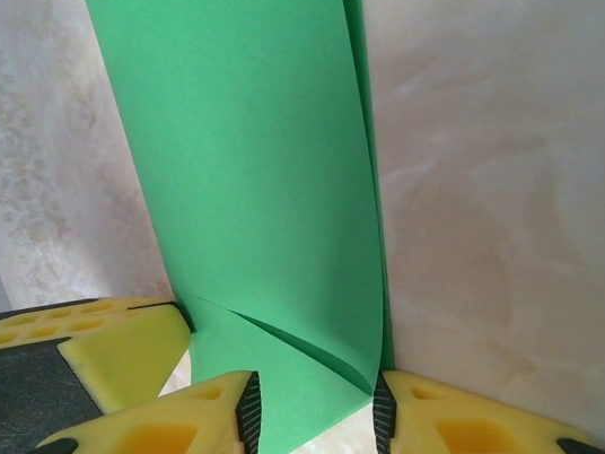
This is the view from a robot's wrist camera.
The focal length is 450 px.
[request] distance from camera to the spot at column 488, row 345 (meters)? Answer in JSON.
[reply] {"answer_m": 0.072}
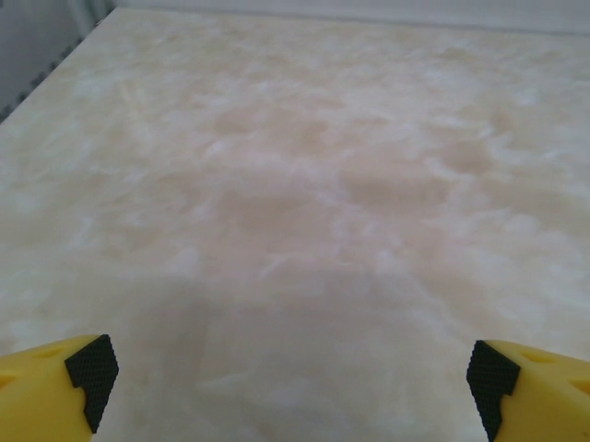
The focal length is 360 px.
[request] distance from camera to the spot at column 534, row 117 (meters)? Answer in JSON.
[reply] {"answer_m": 0.283}
